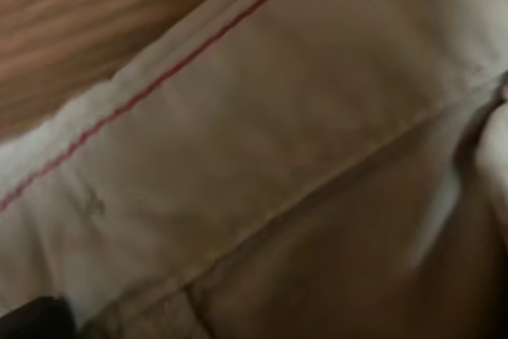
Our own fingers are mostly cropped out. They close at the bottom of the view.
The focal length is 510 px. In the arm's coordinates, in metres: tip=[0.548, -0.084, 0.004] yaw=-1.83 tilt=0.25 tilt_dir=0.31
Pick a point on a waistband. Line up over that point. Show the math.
Waistband: pixel (283, 68)
Spot straight below the gripper: (315, 315)
Error right in the picture ≈ -0.007 m
Error up in the picture ≈ 0.048 m
Picture right, in the arm's axes = (cos(yaw), sin(yaw)) = (cos(-1.83), sin(-1.83)) = (-0.256, -0.967)
Picture up, in the arm's axes = (-sin(yaw), cos(yaw)) = (0.967, -0.256)
Move = error right × picture right + error up × picture up = -0.007 × (-0.256, -0.967) + 0.048 × (0.967, -0.256) = (0.048, -0.006) m
Target = tip + move = (0.548, -0.084) + (0.048, -0.006) = (0.596, -0.090) m
Length of the move = √(0.048² + (-0.006)²) = 0.048 m
Lined up before moving (within 0.02 m)? 0.048 ≥ 0.02, so no
